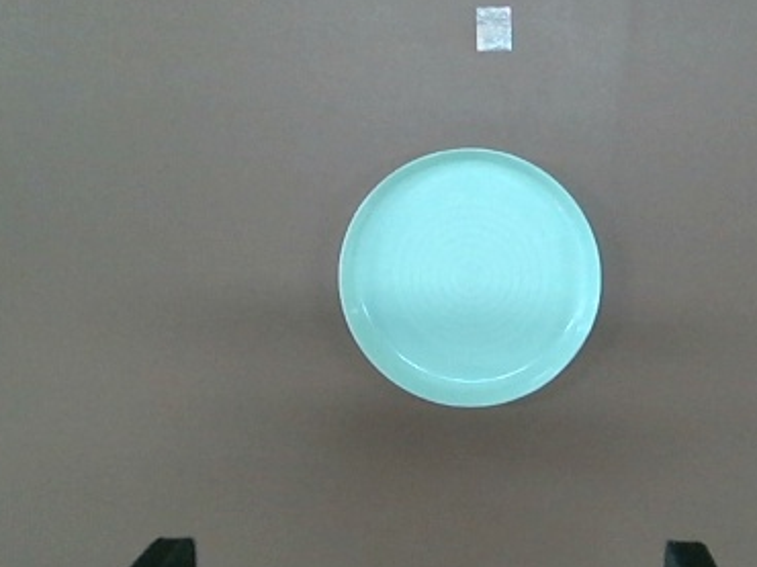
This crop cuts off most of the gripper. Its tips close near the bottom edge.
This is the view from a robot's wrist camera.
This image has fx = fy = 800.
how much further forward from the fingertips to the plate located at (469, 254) 16.2 inches
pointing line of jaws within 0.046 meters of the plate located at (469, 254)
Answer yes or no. Yes
